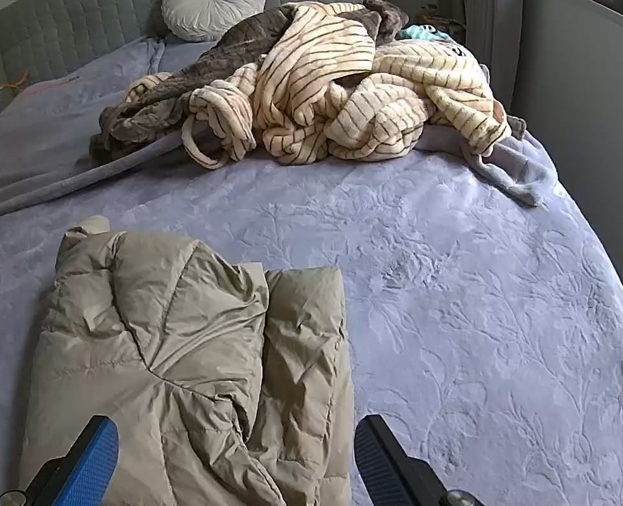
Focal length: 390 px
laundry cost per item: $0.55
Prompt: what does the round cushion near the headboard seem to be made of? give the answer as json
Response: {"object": "round cushion", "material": "soft fabric"}

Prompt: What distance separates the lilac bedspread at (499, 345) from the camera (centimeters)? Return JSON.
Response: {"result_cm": 39.3}

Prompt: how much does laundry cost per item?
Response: it costs $0.55 per item.

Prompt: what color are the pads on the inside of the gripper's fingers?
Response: the visible pad is blue.

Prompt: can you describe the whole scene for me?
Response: a gripper is reaching over a bed where a puffy garment lies folded up close to it. farther back there's a messy heap of blankets, one of them striped, and a round cushion sits by the headboard. a plain wall runs along the right side.

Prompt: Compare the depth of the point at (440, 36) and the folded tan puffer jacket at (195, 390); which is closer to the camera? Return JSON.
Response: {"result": "folded tan puffer jacket at (195, 390)"}

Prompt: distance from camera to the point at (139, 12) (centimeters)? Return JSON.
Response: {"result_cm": 125.9}

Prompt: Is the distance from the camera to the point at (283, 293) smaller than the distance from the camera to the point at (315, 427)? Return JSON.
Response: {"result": false}

